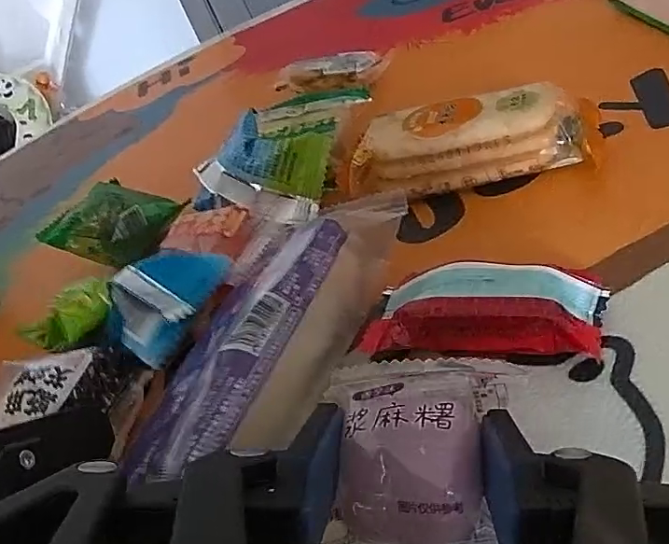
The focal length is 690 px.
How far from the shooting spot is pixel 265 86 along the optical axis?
0.43 m

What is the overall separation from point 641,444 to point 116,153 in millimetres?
387

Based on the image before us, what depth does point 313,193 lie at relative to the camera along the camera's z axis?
0.834ft

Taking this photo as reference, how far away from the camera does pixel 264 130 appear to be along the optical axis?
1.041 ft

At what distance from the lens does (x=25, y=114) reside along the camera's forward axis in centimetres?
157.7

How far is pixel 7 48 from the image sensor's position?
174.4 cm

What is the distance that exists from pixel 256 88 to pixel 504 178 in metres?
0.23

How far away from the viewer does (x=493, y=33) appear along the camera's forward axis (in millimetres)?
363

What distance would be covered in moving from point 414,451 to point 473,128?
152mm

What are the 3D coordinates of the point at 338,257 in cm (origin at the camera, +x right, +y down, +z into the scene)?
(0.1, -0.5, 21.2)

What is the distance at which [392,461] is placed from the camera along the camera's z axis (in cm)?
12.2

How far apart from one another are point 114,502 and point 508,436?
2.51 inches

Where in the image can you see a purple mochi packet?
[410, 462]

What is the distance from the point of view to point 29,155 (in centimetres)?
54.2

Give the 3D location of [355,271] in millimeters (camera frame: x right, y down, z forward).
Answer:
(6, 0, 212)

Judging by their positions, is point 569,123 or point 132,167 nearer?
point 569,123

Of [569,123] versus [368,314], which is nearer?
[368,314]
